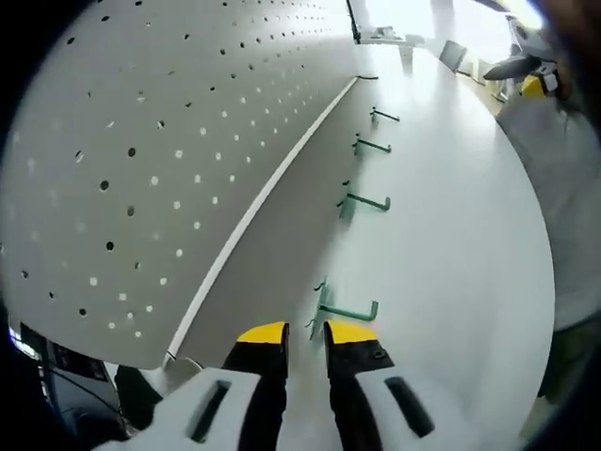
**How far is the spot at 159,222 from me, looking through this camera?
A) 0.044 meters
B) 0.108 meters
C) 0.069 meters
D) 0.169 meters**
B

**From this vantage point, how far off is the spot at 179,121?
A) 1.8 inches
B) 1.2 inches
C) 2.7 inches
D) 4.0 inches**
D

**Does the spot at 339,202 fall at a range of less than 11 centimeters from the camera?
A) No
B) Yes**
A

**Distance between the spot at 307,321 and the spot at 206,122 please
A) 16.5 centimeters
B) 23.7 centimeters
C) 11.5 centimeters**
A

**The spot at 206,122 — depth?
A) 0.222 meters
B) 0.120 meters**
B

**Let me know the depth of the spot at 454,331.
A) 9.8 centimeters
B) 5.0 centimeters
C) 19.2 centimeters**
A

